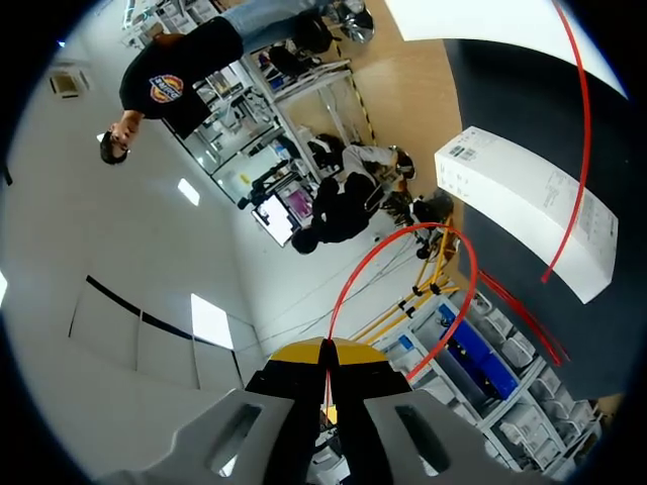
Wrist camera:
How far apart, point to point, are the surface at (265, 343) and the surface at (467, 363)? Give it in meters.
They're about 2.52 m apart.
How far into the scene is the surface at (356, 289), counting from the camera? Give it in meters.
About 2.57 m.
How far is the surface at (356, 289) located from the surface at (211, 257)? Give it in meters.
That's roughly 2.41 m.
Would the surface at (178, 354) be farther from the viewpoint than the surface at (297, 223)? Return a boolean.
false
